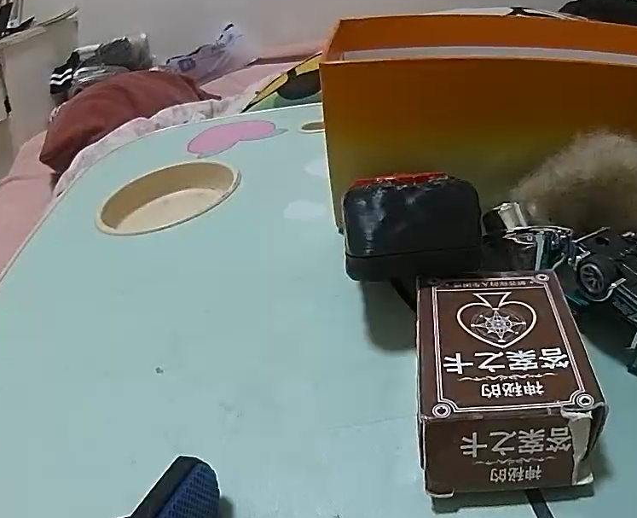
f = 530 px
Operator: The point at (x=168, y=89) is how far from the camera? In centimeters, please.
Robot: 97 cm.
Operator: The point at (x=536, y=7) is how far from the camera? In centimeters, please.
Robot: 128 cm.
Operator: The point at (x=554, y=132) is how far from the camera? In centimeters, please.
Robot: 18 cm.
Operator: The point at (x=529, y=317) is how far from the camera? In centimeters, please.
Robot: 12 cm.
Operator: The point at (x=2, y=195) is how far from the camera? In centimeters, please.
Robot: 93 cm.
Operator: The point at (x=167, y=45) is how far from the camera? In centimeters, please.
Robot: 140 cm.
